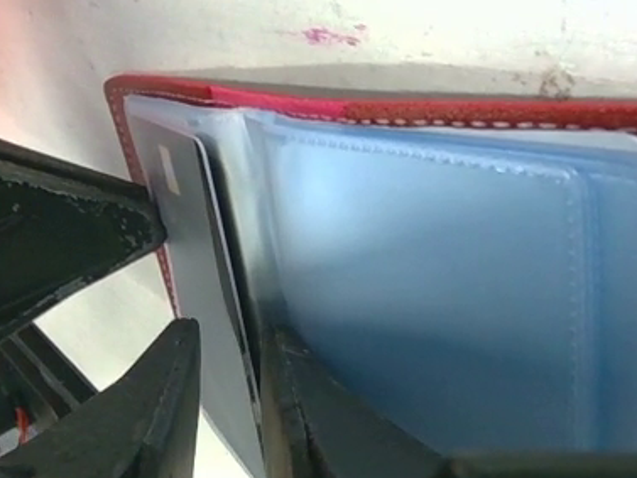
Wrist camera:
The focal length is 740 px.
Query: Is the point at (347,191) or the point at (308,325) the nearer one?
Result: the point at (347,191)
Query: I'd like to know which is nearer the camera: the point at (237,29) or the point at (80,389).
Result: the point at (237,29)
Query: What's the as-the-crow-flies distance from the point at (528,365) to the point at (80,389)?
Result: around 32.3 centimeters
